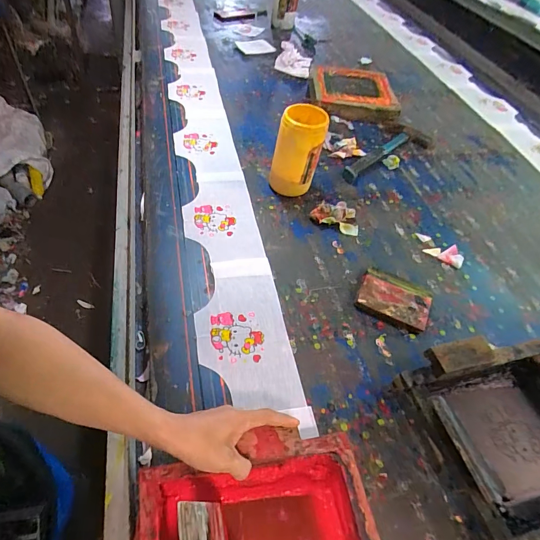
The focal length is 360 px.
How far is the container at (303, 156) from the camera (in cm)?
77.5
